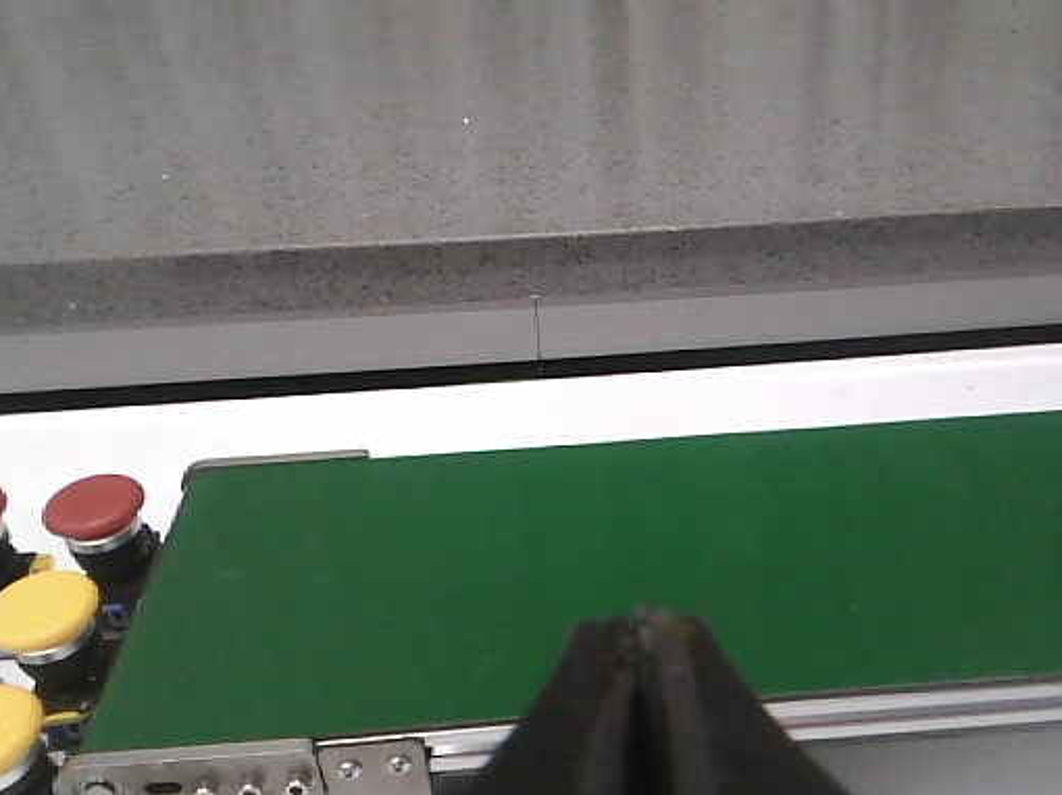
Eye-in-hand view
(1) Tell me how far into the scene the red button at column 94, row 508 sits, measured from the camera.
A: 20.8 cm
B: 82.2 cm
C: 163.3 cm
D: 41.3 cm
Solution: D
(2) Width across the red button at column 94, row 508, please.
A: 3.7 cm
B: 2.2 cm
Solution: A
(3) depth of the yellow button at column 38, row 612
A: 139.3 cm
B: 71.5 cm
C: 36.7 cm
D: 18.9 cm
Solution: C
